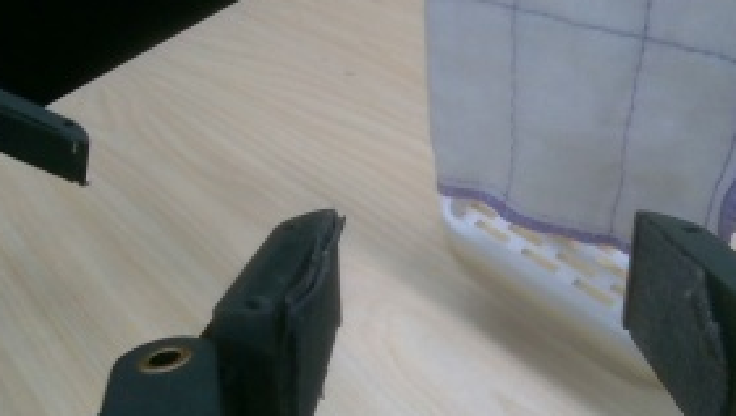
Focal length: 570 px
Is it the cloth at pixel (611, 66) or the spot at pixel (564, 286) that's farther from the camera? The spot at pixel (564, 286).
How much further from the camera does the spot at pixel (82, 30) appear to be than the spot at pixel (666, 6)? 0.793 m.
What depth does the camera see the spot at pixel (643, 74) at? 0.162 m.
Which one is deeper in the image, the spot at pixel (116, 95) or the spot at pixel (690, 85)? The spot at pixel (116, 95).
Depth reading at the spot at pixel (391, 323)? 0.292 m.
